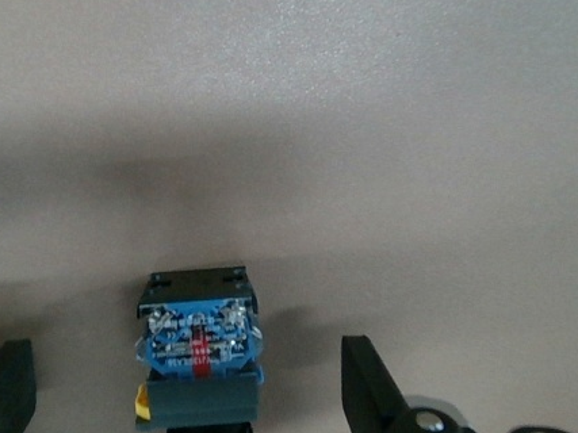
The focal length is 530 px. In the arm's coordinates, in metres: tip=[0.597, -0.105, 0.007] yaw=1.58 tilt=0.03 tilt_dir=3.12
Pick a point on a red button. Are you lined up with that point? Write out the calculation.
Red button: pixel (195, 337)
Where the gripper would land: (188, 346)
Gap right in the picture ~ 0.002 m
Gap up in the picture ~ 0.006 m
Picture right, in the arm's axes = (cos(yaw), sin(yaw)) = (cos(1.58), sin(1.58)) = (-0.009, 1.000)
Picture up, in the arm's axes = (-sin(yaw), cos(yaw)) = (-1.000, -0.009)
Move = gap right * picture right + gap up * picture up = 0.002 * (-0.009, 1.000) + 0.006 * (-1.000, -0.009) = (-0.006, 0.002) m
Target = tip + move = (0.597, -0.105) + (-0.006, 0.002) = (0.591, -0.103) m
Distance to move = sqrt((-0.006)**2 + 0.002**2) = 0.006 m
Lined up (within 0.02 m)? 0.006 < 0.02, so yes
